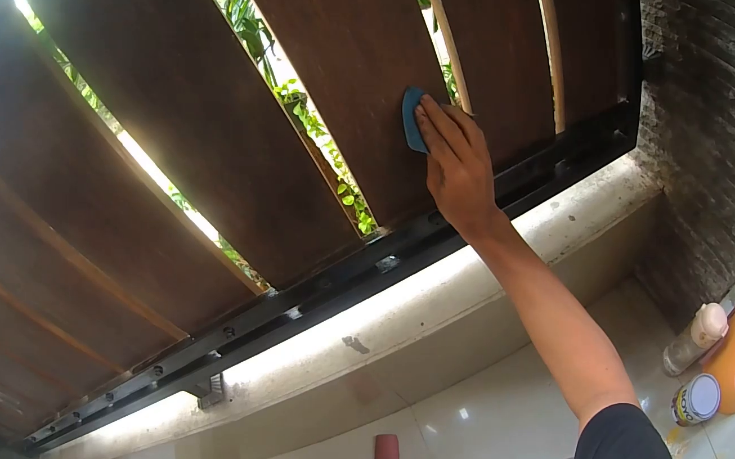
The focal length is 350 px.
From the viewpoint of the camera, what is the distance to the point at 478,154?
0.342 m

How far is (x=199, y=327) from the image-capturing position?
1.466 ft

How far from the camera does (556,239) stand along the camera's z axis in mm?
533

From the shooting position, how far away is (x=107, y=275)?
342 mm

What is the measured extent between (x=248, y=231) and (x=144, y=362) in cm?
31.6

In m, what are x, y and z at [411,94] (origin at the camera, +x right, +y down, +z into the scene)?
(0.047, -0.144, 0.345)

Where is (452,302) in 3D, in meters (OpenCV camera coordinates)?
(0.137, 0.114, 0.533)

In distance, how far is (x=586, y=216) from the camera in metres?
0.536

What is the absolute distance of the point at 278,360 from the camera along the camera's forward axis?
1.876ft

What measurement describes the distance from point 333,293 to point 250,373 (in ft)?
0.824

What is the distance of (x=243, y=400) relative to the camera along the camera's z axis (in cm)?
53.3

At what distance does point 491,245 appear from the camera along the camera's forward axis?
353mm

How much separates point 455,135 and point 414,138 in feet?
0.138

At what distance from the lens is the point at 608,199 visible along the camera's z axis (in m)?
0.542

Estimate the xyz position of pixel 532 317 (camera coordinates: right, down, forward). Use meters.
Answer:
(0.169, 0.085, 0.315)
